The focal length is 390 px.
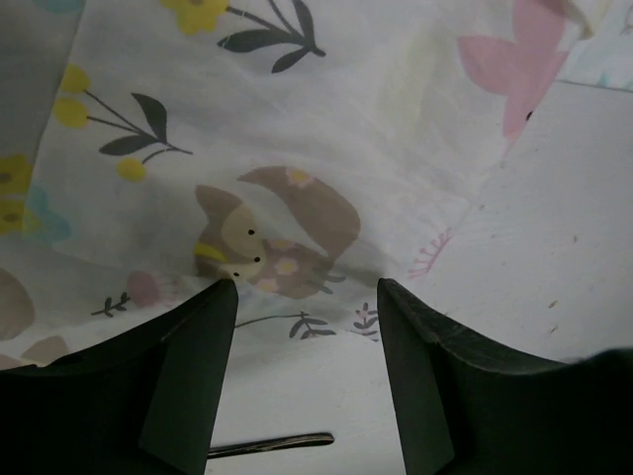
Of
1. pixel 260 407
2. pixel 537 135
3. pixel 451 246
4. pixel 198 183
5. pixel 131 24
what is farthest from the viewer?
pixel 260 407

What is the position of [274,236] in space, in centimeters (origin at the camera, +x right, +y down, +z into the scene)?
(-1.6, -0.2, 13.7)

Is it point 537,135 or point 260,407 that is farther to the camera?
point 260,407

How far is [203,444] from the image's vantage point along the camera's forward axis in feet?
0.36

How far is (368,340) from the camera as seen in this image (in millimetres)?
187

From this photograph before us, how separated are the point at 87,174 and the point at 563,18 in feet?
0.49

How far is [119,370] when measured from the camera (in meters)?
0.06

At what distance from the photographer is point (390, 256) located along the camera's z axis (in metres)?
0.16

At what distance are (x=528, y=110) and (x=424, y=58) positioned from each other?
0.152 feet

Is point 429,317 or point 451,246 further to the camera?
point 451,246

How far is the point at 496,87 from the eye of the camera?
4.92 inches

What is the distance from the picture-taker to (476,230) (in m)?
0.16

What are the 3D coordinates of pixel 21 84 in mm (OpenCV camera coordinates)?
(-73, -39, 94)

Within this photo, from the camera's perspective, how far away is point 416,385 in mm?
90

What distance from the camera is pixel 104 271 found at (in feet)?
0.42

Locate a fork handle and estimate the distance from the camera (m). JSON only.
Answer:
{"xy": [272, 443], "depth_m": 0.221}

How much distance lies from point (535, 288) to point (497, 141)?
0.10 meters

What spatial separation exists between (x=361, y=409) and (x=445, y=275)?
0.10 m
